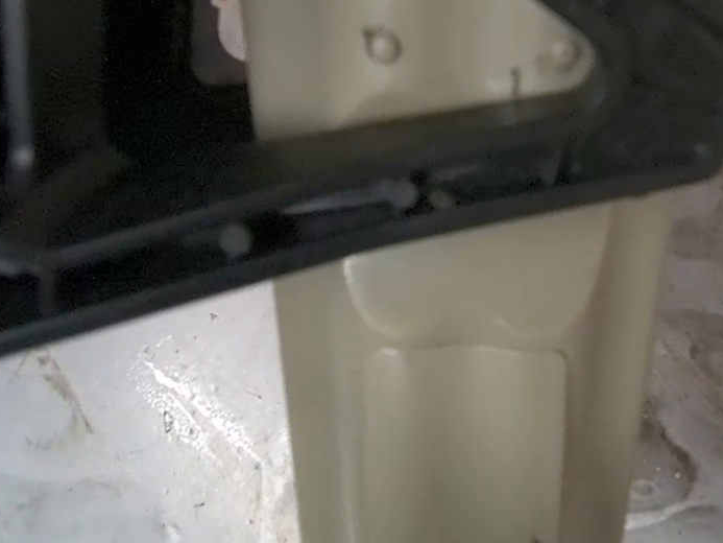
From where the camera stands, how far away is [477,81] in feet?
0.215

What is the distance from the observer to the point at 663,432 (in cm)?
19.7

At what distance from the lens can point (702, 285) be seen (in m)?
0.198

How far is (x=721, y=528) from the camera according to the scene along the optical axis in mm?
191

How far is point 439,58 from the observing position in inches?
2.58

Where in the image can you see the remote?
(473, 425)

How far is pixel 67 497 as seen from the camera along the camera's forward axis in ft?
0.794
